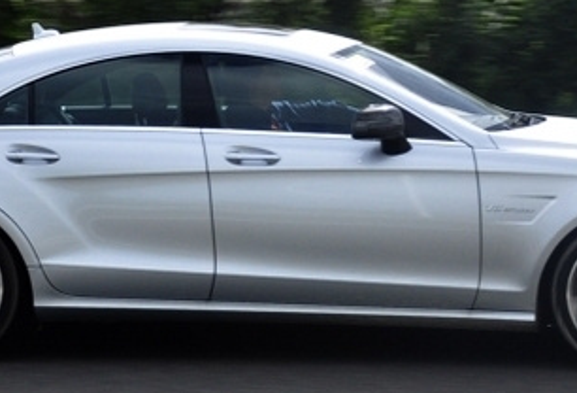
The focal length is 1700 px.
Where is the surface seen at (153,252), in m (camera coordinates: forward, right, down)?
(7.35, -0.58, 0.24)

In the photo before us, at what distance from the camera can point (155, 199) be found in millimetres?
7299

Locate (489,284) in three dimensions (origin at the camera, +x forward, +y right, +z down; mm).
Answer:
(7158, 847, 370)

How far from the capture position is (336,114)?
24.1 feet

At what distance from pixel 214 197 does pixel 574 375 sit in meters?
1.70

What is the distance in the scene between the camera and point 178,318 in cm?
740

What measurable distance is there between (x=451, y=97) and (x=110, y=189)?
1640 mm

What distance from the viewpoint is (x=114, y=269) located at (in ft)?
24.1

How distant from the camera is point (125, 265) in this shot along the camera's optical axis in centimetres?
735

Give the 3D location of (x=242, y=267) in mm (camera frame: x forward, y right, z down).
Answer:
(7262, -198, 303)

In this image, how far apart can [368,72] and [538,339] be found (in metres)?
1.51

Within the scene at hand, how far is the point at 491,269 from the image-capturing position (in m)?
7.15

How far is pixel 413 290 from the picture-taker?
7179 mm

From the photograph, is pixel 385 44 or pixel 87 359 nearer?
pixel 87 359

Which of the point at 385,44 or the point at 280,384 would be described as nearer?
the point at 280,384

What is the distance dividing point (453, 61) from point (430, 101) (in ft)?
23.3

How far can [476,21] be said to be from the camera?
14303 mm

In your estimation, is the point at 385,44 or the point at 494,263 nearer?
the point at 494,263

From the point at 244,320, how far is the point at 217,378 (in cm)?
33

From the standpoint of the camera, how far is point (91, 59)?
24.7 feet

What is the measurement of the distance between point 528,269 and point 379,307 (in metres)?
0.65
